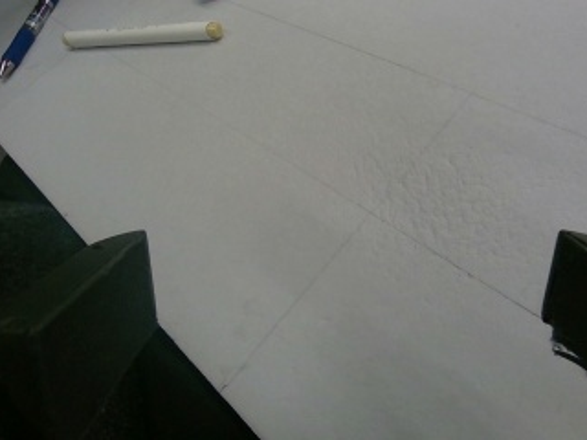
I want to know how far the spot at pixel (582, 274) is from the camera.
Around 7.8 centimetres

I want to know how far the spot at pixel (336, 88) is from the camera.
Around 24.4 centimetres

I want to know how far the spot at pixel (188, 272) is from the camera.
Around 21.0 centimetres

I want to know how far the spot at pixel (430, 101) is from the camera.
Around 22.1 centimetres

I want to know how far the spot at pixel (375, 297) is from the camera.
Around 17.8 centimetres

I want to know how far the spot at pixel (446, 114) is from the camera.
Around 21.4 centimetres

